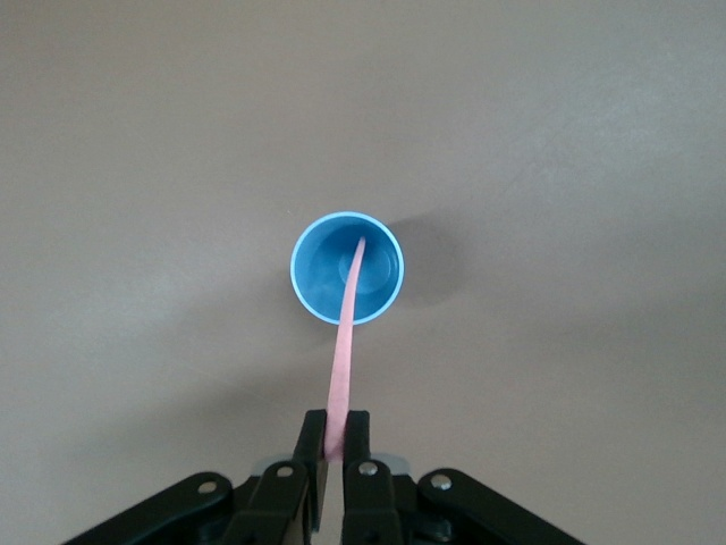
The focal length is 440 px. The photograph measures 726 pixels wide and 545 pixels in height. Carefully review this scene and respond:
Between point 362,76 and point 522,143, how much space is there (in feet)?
0.519

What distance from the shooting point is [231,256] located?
1.400 feet

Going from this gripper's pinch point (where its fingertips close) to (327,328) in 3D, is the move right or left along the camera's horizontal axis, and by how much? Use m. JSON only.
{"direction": "left", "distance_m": 0.025}

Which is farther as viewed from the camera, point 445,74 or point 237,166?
point 237,166

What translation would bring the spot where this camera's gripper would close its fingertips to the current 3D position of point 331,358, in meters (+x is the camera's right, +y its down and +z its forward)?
(-0.021, 0.020, 0.253)

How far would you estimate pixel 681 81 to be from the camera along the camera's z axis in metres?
0.371

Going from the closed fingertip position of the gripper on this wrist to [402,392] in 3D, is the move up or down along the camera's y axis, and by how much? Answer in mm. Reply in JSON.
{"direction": "down", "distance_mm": 50}

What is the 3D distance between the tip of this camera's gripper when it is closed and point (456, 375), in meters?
0.259

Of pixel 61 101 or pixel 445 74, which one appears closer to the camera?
pixel 445 74

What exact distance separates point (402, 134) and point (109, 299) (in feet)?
1.101

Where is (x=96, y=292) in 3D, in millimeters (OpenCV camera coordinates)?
(-276, 19, 447)

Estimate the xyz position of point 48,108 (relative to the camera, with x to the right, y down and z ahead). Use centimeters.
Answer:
(-32.6, -17.1, 44.7)

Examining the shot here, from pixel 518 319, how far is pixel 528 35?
25.2 cm

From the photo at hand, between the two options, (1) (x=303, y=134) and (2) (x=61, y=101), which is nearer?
(1) (x=303, y=134)

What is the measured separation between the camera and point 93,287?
44.7 cm

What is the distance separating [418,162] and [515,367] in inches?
8.09

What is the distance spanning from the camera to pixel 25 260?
45.6 centimetres

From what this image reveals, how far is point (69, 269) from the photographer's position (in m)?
0.450

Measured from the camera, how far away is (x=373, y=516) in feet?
0.299

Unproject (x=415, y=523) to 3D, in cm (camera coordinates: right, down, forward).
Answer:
(1.2, 6.1, 10.7)

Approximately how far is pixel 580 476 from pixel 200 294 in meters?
0.394

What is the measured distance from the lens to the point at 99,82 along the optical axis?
439 mm

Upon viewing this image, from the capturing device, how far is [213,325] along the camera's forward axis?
432 mm

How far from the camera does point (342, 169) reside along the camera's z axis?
16.16 inches

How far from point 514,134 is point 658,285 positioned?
7.15 inches
